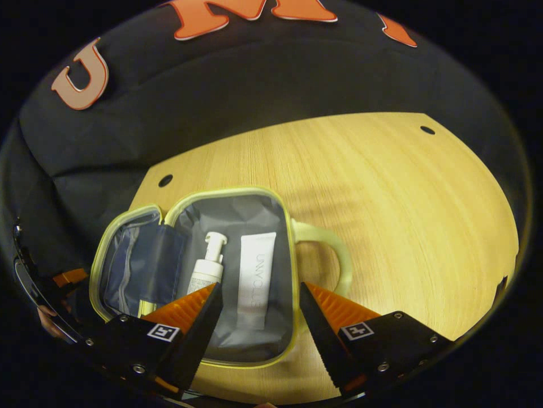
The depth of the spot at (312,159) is 39.2 cm.
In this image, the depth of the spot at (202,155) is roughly 49.3 cm.
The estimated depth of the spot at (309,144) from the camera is 43.0 cm.
